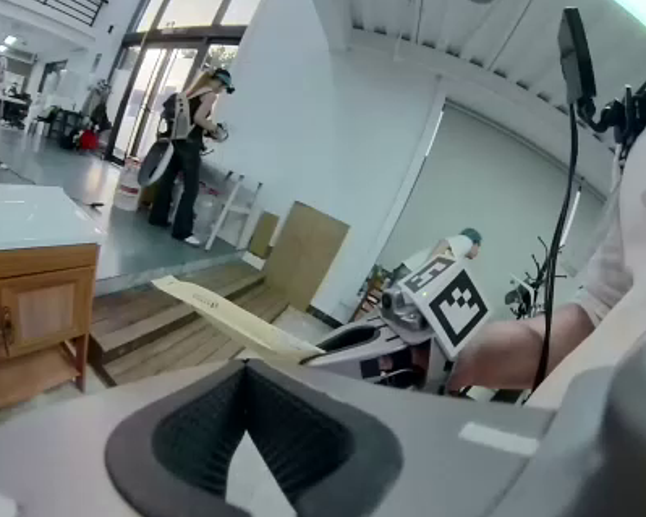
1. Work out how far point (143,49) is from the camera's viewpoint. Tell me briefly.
Approximately 2.57 m.
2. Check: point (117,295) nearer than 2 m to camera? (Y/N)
Y.
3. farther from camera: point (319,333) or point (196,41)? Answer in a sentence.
That would be point (196,41).
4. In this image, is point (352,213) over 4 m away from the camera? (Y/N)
N.
